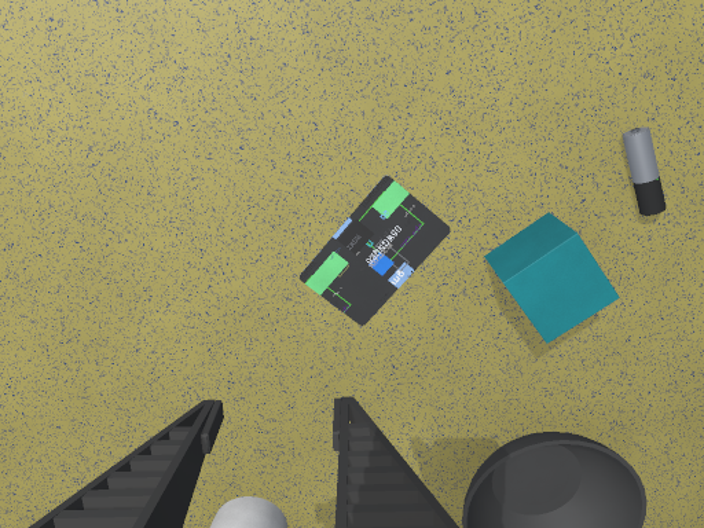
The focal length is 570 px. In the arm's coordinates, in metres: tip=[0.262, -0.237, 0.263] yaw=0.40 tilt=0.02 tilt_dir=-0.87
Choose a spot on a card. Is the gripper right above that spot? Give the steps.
Card: pixel (374, 250)
Going straight down, the gripper lands at: (319, 209)
Error right in the image ~ 0.033 m
Error up in the image ~ -0.027 m
Image right, in the arm's axes = (cos(yaw), sin(yaw)) = (cos(0.40), sin(0.40)) = (0.921, 0.389)
Image up, in the arm's axes = (-sin(yaw), cos(yaw)) = (-0.389, 0.921)
Move = error right * image right + error up * image up = 0.033 * (0.921, 0.389) + (-0.027) * (-0.389, 0.921) = (0.041, -0.012) m
Goal = tip + move = (0.262, -0.237) + (0.041, -0.012) = (0.303, -0.249) m
Distance to move = sqrt(0.041**2 + (-0.012)**2) = 0.043 m
Lined up (within 0.02 m)? 0.043 >= 0.02, so no
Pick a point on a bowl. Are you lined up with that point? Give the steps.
Bowl: pixel (554, 486)
Going straight down, the gripper lands at: (319, 209)
Error right in the image ~ 0.161 m
Error up in the image ~ -0.208 m
Image right, in the arm's axes = (cos(yaw), sin(yaw)) = (cos(0.40), sin(0.40)) = (0.921, 0.389)
Image up, in the arm's axes = (-sin(yaw), cos(yaw)) = (-0.389, 0.921)
Move = error right * image right + error up * image up = 0.161 * (0.921, 0.389) + (-0.208) * (-0.389, 0.921) = (0.229, -0.129) m
Goal = tip + move = (0.262, -0.237) + (0.229, -0.129) = (0.491, -0.366) m
Distance to move = sqrt(0.229**2 + (-0.129)**2) = 0.263 m
Lined up (within 0.02 m)? 0.263 >= 0.02, so no
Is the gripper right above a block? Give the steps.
Block: pixel (552, 277)
Going straight down, the gripper lands at: (319, 209)
Error right in the image ~ 0.128 m
Error up in the image ~ -0.030 m
Image right, in the arm's axes = (cos(yaw), sin(yaw)) = (cos(0.40), sin(0.40)) = (0.921, 0.389)
Image up, in the arm's axes = (-sin(yaw), cos(yaw)) = (-0.389, 0.921)
Move = error right * image right + error up * image up = 0.128 * (0.921, 0.389) + (-0.030) * (-0.389, 0.921) = (0.130, 0.022) m
Goal = tip + move = (0.262, -0.237) + (0.130, 0.022) = (0.392, -0.215) m
Distance to move = sqrt(0.130**2 + 0.022**2) = 0.132 m
Lined up (within 0.02 m)? 0.132 >= 0.02, so no
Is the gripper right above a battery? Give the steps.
Battery: pixel (644, 171)
Going straight down, the gripper lands at: (319, 209)
Error right in the image ~ 0.188 m
Error up in the image ~ 0.020 m
Image right, in the arm's axes = (cos(yaw), sin(yaw)) = (cos(0.40), sin(0.40)) = (0.921, 0.389)
Image up, in the arm's axes = (-sin(yaw), cos(yaw)) = (-0.389, 0.921)
Move = error right * image right + error up * image up = 0.188 * (0.921, 0.389) + 0.020 * (-0.389, 0.921) = (0.165, 0.092) m
Goal = tip + move = (0.262, -0.237) + (0.165, 0.092) = (0.427, -0.145) m
Distance to move = sqrt(0.165**2 + 0.092**2) = 0.189 m
Lined up (within 0.02 m)? 0.189 >= 0.02, so no
